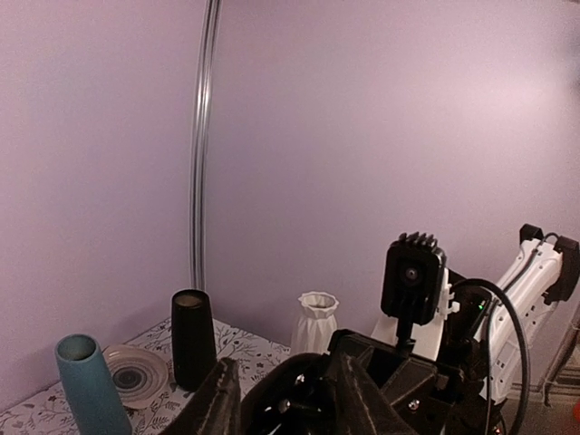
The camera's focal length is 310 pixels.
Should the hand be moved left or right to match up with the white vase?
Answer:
right
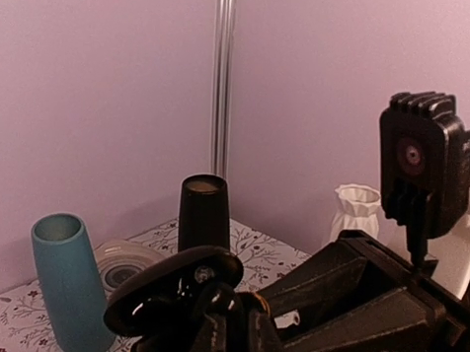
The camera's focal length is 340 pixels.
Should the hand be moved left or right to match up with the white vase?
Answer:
right
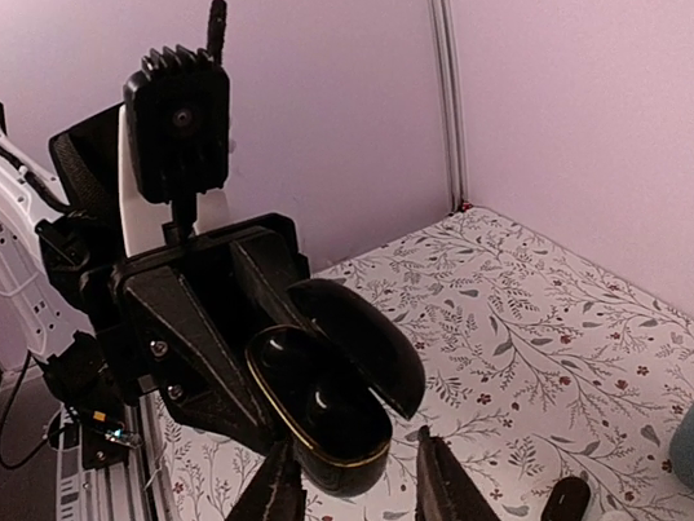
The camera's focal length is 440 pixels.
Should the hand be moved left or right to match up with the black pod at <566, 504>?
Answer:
right
